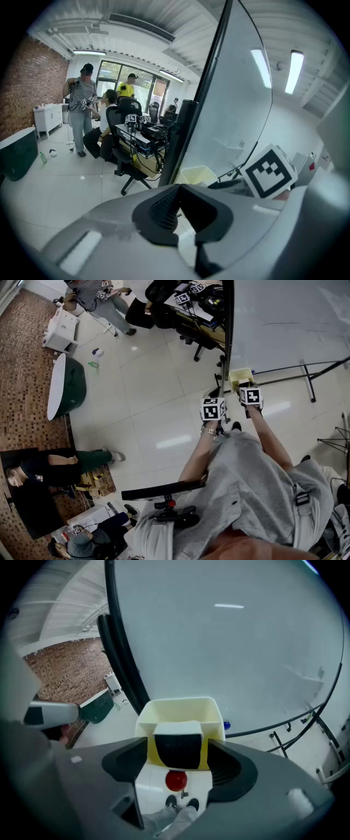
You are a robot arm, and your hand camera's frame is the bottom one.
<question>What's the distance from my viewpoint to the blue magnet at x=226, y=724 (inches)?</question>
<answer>I'd estimate 6.7in.</answer>
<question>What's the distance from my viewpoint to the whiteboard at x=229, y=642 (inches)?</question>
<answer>I'd estimate 3.2in.</answer>
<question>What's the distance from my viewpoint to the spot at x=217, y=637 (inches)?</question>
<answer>I'd estimate 3.2in.</answer>
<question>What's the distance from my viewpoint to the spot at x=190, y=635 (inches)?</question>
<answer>I'd estimate 3.4in.</answer>
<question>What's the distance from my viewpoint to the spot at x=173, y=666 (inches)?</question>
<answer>I'd estimate 4.4in.</answer>
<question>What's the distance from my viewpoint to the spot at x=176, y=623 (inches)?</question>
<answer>I'd estimate 3.1in.</answer>
